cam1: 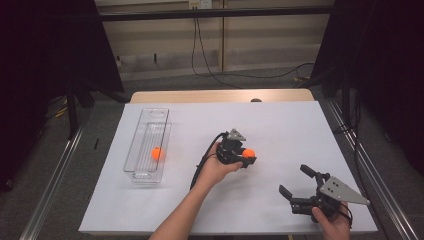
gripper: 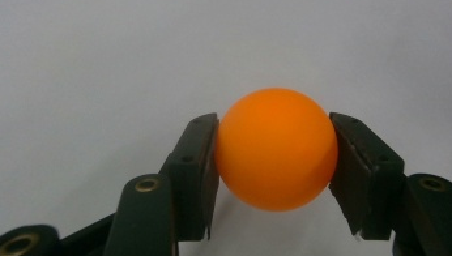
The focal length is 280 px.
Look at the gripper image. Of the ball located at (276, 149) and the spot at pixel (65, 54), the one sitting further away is the spot at pixel (65, 54).
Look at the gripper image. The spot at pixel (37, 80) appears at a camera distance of 158 mm.
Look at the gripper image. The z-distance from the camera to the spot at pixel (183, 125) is 155 mm.
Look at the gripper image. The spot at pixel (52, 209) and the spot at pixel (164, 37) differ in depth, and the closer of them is the spot at pixel (52, 209).
